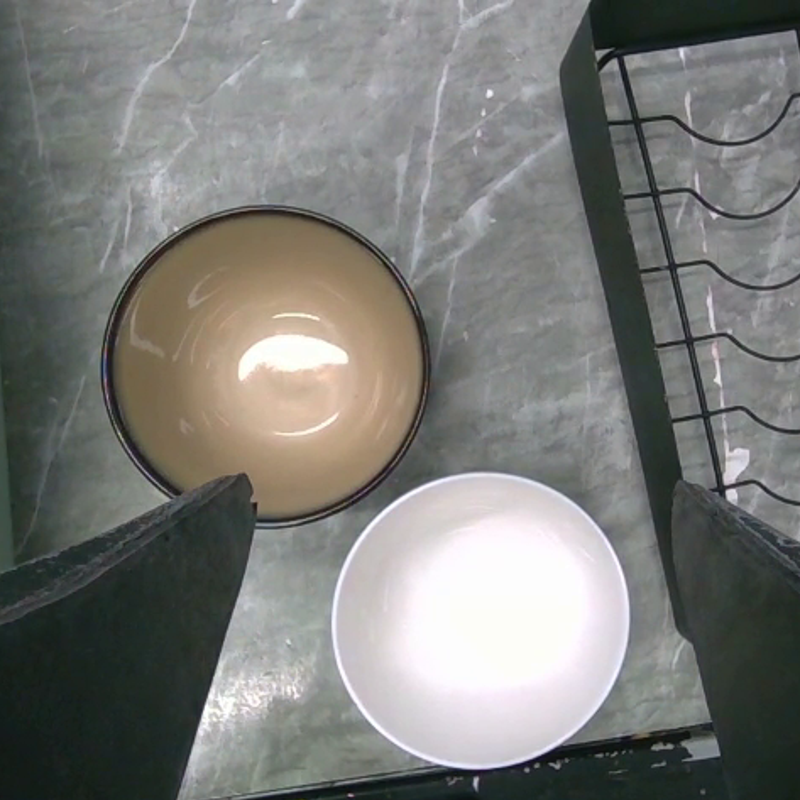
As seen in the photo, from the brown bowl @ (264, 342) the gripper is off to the right.
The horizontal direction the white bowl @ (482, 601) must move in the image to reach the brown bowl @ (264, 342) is left.
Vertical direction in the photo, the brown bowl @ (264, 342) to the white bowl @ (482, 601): down.
